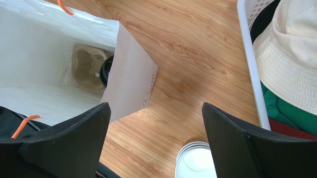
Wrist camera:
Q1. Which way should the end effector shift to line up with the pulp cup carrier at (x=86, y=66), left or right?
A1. left

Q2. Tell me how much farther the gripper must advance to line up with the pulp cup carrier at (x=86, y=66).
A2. 23.5 cm

